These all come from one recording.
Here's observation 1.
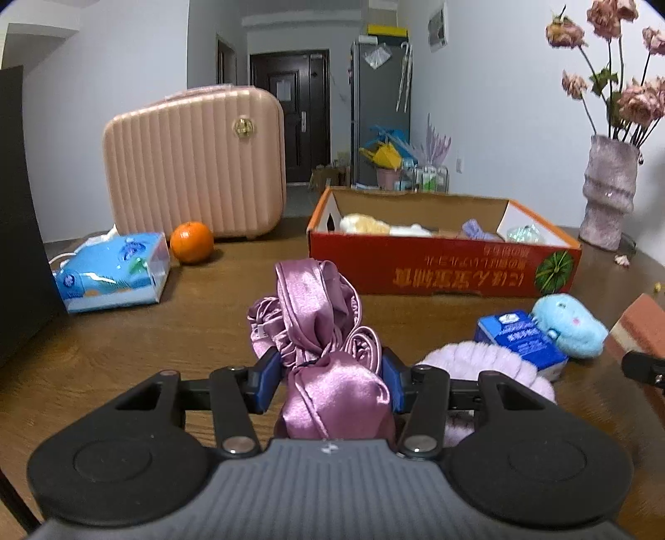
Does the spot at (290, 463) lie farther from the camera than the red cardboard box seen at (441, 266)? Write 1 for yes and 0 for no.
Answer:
0
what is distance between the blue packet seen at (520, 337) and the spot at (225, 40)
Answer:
approximately 402.6 cm
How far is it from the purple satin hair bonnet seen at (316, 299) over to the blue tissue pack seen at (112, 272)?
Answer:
approximately 27.8 cm
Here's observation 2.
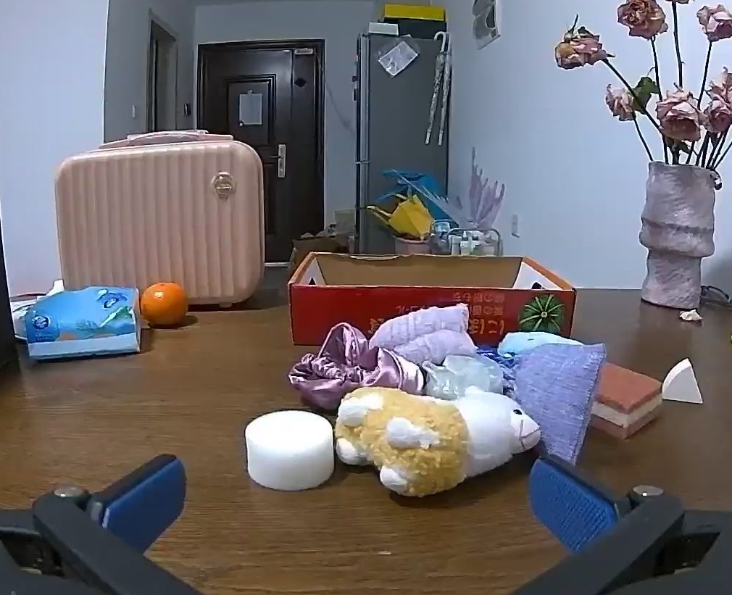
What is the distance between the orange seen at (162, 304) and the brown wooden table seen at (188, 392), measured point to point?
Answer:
approximately 22.4 cm
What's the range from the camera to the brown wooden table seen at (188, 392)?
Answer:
approximately 48.8 cm
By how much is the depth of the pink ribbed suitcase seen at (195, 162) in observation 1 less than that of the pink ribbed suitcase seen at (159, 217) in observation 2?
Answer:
30.7 cm
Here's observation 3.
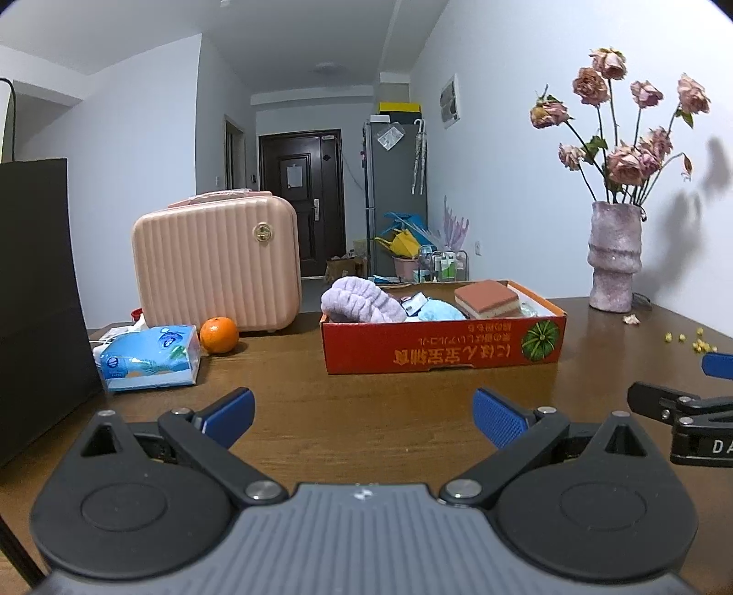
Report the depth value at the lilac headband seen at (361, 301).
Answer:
approximately 42.3 cm
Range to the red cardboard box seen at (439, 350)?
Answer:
approximately 42.5 cm
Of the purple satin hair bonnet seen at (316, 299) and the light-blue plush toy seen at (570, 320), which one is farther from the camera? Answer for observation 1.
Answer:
the light-blue plush toy
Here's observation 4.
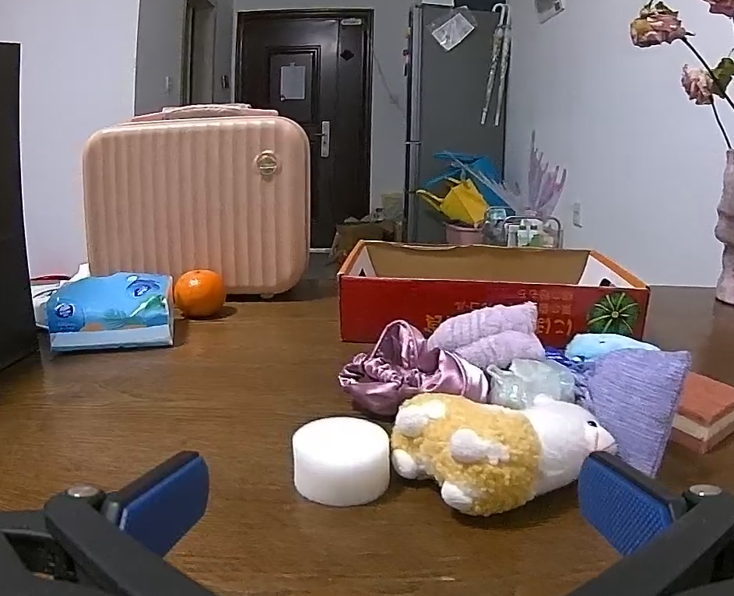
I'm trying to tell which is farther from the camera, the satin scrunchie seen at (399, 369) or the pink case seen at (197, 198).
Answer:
the pink case
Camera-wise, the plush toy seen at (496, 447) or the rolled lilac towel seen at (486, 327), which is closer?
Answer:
the plush toy
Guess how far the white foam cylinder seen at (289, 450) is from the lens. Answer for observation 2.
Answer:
approximately 33.6 cm
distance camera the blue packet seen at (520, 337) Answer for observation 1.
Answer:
approximately 22.0 cm
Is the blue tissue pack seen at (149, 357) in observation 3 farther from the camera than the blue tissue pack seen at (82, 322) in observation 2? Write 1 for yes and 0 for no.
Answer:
0
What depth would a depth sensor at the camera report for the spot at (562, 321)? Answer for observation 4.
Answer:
approximately 58.6 cm
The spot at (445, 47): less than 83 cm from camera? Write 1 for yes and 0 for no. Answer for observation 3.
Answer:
0
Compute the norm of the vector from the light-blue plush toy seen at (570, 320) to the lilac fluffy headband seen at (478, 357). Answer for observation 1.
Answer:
approximately 13.9 cm
